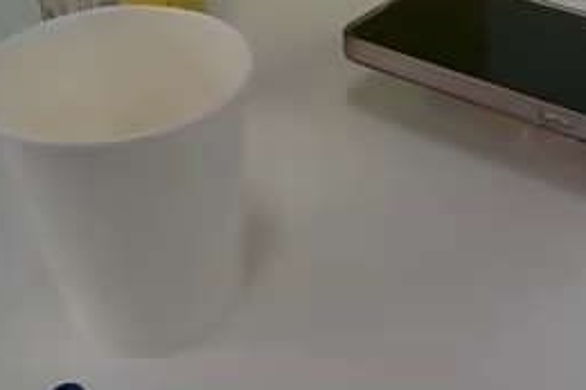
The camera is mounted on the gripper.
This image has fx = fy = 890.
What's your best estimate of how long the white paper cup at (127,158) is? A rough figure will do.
9cm

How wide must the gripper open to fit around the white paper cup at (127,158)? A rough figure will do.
6cm

